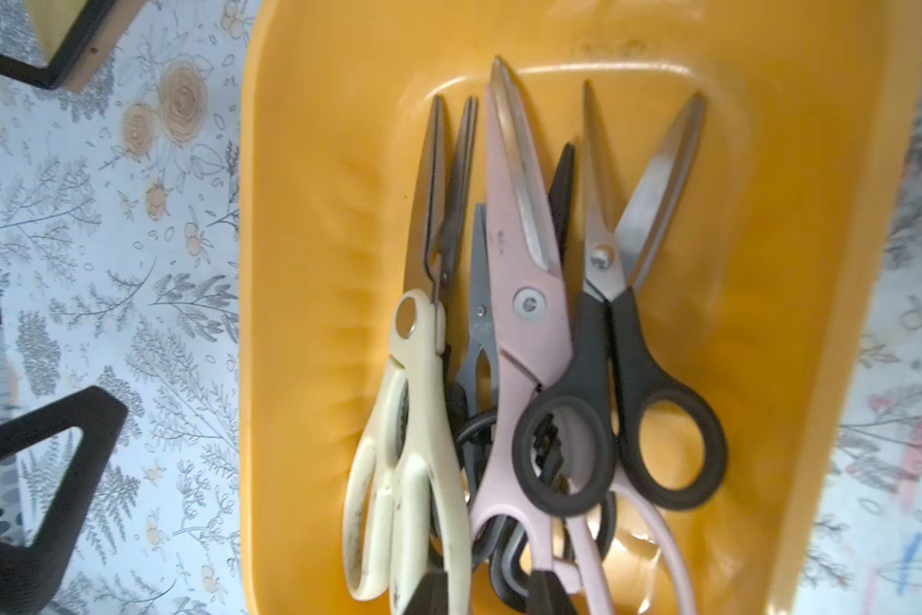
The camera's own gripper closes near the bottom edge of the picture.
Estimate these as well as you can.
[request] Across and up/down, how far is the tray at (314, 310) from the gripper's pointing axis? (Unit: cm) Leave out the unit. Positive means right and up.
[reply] [-6.8, 3.5]
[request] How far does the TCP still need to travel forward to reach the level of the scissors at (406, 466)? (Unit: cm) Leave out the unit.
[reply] 5.2
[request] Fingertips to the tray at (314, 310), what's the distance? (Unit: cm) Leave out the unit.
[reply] 11.4
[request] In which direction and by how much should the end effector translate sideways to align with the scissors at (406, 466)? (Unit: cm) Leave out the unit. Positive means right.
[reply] -3.0
